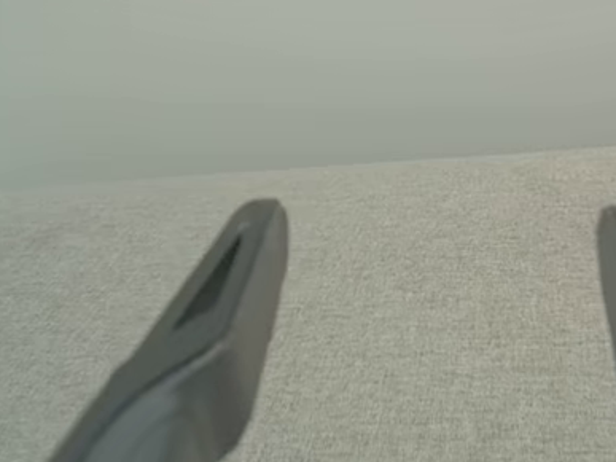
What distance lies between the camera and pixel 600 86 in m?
0.584

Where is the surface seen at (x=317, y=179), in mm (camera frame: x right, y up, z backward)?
(6, 30, -452)

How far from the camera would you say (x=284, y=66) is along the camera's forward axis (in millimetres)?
665

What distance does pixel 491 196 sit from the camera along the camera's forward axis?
15.65 inches

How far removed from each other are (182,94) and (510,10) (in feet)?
1.005

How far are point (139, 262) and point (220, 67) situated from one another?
12.64 inches

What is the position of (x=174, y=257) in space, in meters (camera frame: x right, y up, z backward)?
(-0.065, -0.012, -0.404)

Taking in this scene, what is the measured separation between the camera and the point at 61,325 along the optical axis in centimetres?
37.6

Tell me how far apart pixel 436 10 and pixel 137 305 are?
0.345 meters

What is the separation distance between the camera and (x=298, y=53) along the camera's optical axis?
2.142 feet

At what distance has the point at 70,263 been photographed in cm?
42.1

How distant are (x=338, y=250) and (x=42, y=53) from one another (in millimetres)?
471

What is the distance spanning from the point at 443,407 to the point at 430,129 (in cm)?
40.3

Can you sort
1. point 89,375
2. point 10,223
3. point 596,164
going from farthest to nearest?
point 10,223, point 596,164, point 89,375

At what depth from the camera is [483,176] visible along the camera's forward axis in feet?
1.374

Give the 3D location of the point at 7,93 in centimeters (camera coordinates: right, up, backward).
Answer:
(-28.6, 13.4, -78.0)

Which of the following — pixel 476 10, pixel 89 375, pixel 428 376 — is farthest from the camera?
pixel 476 10

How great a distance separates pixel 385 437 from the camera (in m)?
0.280

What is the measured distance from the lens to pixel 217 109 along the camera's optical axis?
713mm

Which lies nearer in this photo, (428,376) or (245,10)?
(428,376)

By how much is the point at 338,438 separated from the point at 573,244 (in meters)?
0.140

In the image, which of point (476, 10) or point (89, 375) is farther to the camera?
point (476, 10)

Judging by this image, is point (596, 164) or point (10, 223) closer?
point (596, 164)
